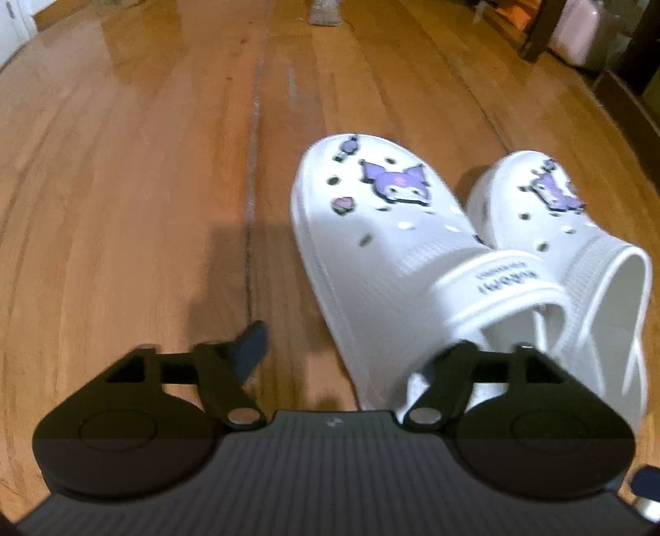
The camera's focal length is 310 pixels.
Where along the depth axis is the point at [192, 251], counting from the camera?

22.1 cm

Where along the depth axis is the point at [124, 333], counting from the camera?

18.8 cm

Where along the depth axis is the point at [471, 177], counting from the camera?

27.6 cm

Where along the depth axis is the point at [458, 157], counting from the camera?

28.6 cm

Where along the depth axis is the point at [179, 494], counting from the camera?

3.7 cm

